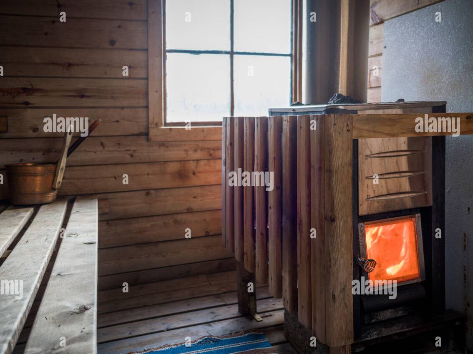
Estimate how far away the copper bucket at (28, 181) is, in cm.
238.5
